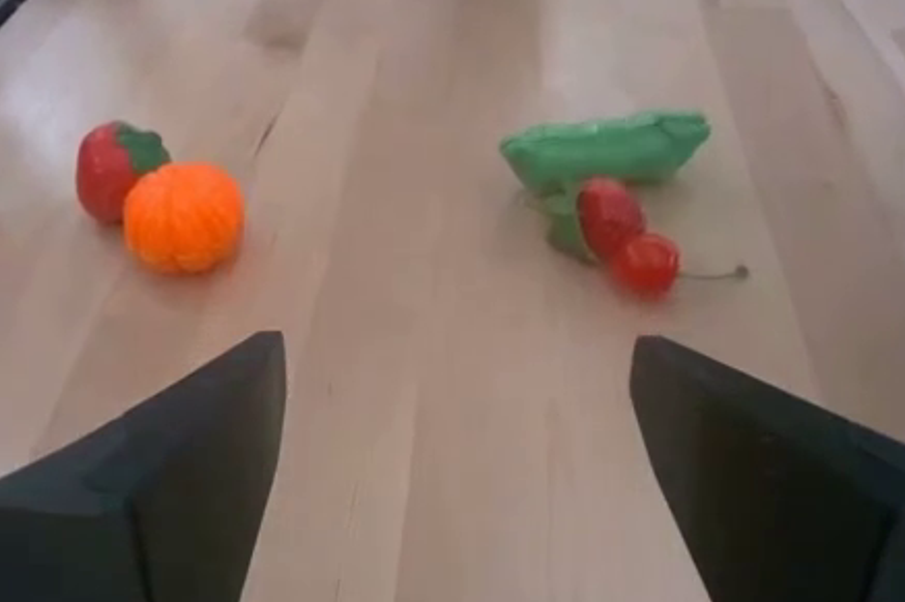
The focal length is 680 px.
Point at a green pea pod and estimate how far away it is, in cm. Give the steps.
Location: (634, 149)
Edges: (510, 164), (705, 139)
Span in pixels = √((705 - 510)² + (164 - 139)²) = 197 px
Real span ≈ 9.0 cm
Distance from the camera = focal length · real span / span in pixels = 680 · 9.0 / 197 = 31.1 cm
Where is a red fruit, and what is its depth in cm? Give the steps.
Location: (125, 152)
Edges: (81, 204), (141, 131)
Span in pixels = √((141 - 81)² + (204 - 131)²) = 94 px
Real span ≈ 4.6 cm
Distance from the camera = focal length · real span / span in pixels = 680 · 4.6 / 94 = 33.3 cm
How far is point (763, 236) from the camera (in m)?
0.29
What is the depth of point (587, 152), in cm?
29.4
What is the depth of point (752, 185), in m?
0.31
